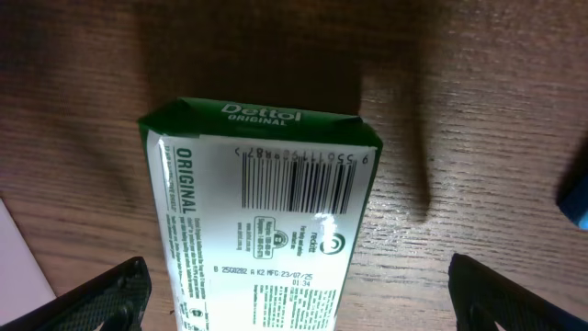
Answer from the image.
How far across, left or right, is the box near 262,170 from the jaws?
Around 6 mm to the left.

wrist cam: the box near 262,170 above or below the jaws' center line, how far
Move 42 mm up.

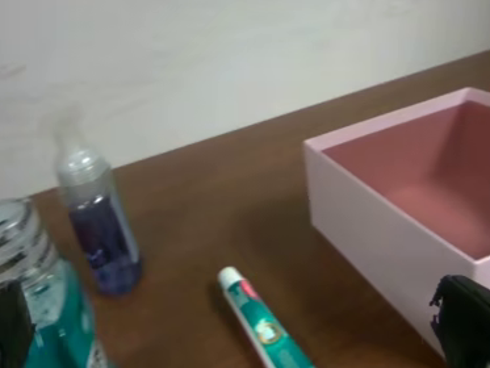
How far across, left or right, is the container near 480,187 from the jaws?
Around 244 mm to the right.

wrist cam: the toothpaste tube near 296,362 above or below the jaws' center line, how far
Move 171 mm down.

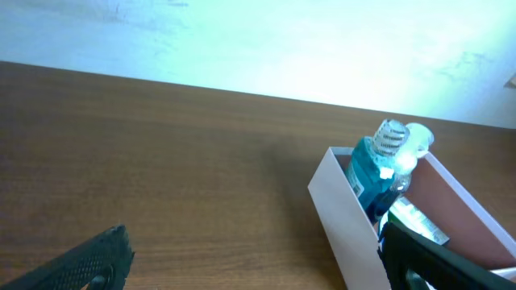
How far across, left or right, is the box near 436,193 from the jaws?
Around 289 mm to the right.

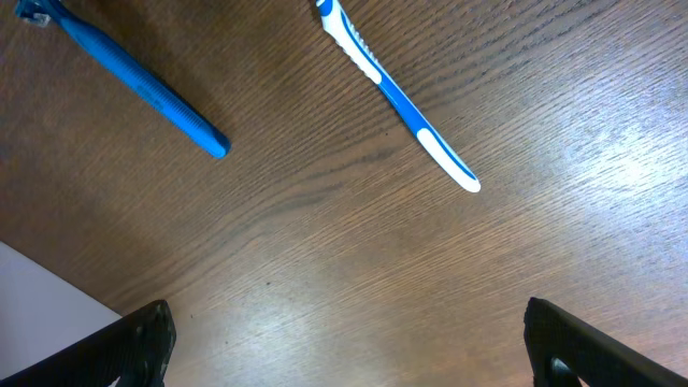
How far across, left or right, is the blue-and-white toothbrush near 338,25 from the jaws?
Around 2 mm to the left.

